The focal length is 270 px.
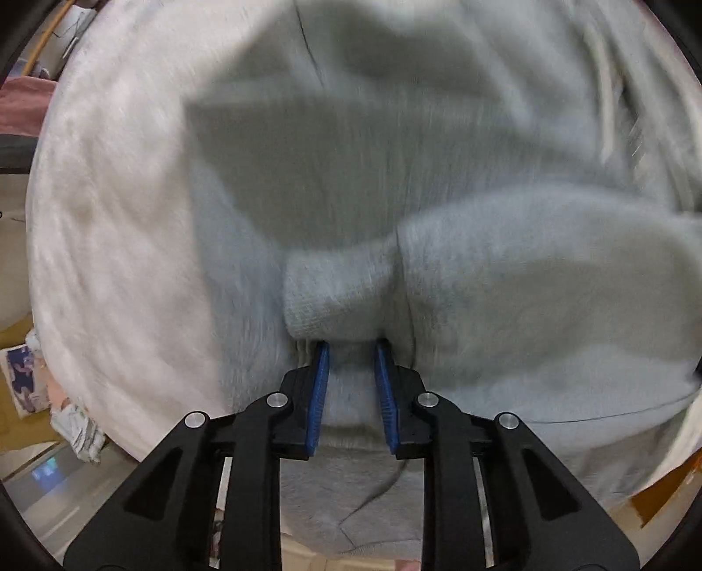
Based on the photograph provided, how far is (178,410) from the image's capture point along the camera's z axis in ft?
0.48

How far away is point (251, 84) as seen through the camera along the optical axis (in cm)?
10.1

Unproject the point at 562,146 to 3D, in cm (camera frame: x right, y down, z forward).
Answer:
(10.3, -6.6, 8.7)

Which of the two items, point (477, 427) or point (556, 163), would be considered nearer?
point (477, 427)

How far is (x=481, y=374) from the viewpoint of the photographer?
10.9 centimetres

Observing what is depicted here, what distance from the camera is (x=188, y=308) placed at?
0.427 ft

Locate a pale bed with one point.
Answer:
[101,245]

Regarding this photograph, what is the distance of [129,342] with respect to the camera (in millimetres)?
146

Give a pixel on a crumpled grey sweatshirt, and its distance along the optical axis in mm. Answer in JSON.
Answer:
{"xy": [482, 185], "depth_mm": 98}

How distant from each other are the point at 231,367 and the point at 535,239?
16.1 centimetres

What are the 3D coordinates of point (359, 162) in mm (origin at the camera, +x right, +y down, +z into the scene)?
(3, -50, 103)

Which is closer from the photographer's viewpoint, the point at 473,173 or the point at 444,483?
the point at 444,483

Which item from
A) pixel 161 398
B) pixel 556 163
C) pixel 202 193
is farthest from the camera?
pixel 161 398

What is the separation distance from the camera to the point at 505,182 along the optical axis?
0.10m

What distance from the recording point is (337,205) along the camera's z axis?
10.7 cm

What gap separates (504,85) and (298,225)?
0.387 ft

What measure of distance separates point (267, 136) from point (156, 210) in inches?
3.26

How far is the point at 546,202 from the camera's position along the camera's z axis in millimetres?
93

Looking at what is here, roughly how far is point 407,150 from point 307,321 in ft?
0.27
